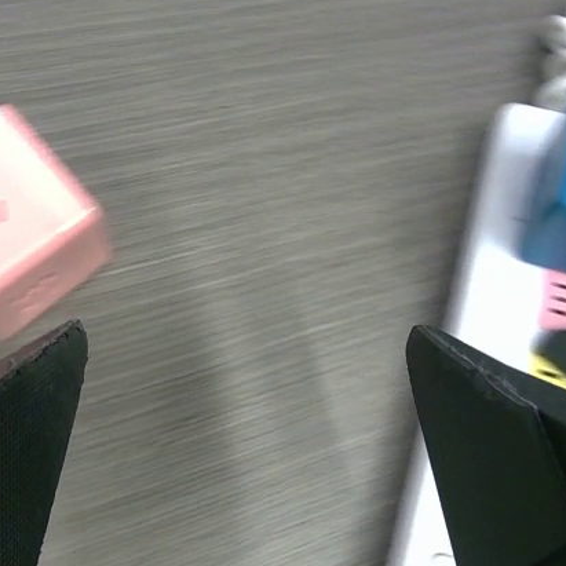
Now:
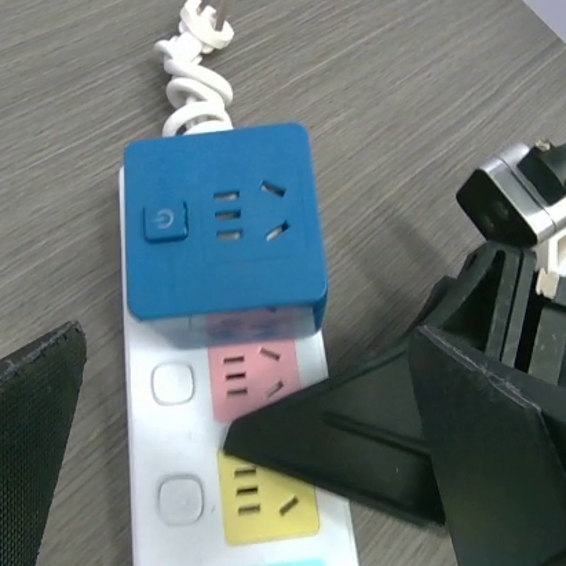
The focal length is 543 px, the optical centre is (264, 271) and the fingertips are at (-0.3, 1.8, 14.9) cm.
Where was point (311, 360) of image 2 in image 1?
out of view
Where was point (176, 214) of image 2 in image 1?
out of view
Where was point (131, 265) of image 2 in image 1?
out of view
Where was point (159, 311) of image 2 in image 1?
out of view
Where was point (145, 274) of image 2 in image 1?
out of view
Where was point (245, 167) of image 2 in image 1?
out of view
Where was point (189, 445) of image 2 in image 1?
[507, 334]
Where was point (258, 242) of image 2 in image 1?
out of view
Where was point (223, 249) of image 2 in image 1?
out of view
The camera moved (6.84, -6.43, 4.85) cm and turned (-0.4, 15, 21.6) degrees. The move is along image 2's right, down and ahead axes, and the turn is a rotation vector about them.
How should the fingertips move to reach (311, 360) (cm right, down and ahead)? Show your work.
In image 1: out of view, so can't triangulate
Depth ≈ 21.7 cm
Right of the camera = (x − centre x) × depth / focal length = (311 − 264) × 21.7 / 543 = 1.9 cm
Down from the camera = (y − centre y) × depth / focal length = (360 − 271) × 21.7 / 543 = 3.6 cm
Offset = (right, down, depth) − fingertips = (1.9, 3.6, 21.7) − (-0.3, 1.8, 14.9) = (2.2, 1.8, 6.8) cm
Between the fingers? no
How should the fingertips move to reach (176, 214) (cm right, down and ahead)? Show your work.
In image 1: out of view, so can't triangulate
Depth ≈ 16.5 cm
Right of the camera = (x − centre x) × depth / focal length = (176 − 264) × 16.5 / 543 = -2.7 cm
Down from the camera = (y − centre y) × depth / focal length = (214 − 271) × 16.5 / 543 = -1.7 cm
Offset = (right, down, depth) − fingertips = (-2.7, -1.7, 16.5) − (-0.3, 1.8, 14.9) = (-2.4, -3.5, 1.6) cm
Between the fingers? no
